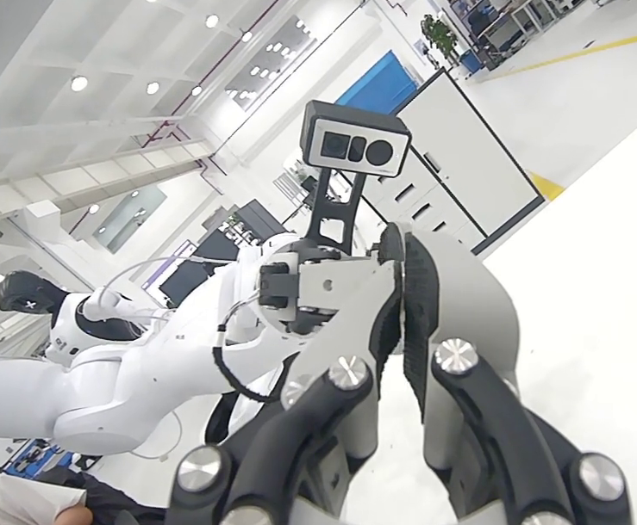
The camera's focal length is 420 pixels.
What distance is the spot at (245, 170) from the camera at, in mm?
I'd estimate 6016 millimetres.

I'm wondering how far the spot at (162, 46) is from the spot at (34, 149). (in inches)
roughly 74.7 inches

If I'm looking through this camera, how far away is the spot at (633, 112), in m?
1.999 metres or so.

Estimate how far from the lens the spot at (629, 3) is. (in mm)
3532 millimetres, roughly.

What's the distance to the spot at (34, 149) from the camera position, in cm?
474.8 centimetres or so.

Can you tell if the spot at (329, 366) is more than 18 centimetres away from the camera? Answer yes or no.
no

